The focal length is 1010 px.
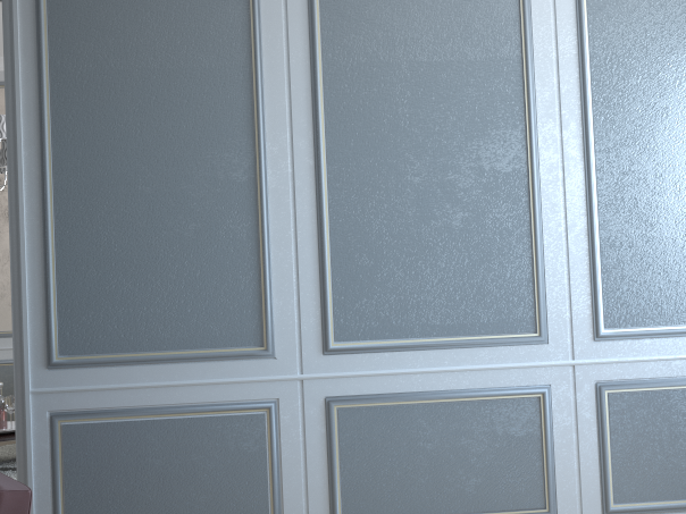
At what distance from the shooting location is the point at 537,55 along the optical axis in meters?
3.82

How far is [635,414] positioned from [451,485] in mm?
751

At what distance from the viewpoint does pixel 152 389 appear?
3727 mm

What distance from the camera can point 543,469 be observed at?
12.4 ft

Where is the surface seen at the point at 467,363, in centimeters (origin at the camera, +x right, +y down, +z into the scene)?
(47, 40, 377)

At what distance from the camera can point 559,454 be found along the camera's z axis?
3.78 metres

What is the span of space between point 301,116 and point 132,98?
2.06 ft

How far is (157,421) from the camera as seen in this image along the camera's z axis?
372 cm

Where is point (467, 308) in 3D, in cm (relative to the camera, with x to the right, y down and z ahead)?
(47, 19, 378)

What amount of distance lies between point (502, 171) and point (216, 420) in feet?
4.65

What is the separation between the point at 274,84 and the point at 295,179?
1.21 feet

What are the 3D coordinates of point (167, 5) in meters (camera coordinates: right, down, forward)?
(-0.65, -0.94, 3.77)

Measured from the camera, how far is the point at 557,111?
3.82 metres

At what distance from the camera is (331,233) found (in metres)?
3.77

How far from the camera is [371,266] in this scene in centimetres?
377

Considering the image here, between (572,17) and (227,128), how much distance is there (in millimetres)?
1387

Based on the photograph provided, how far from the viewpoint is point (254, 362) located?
3743mm

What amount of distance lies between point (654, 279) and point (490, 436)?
870 millimetres
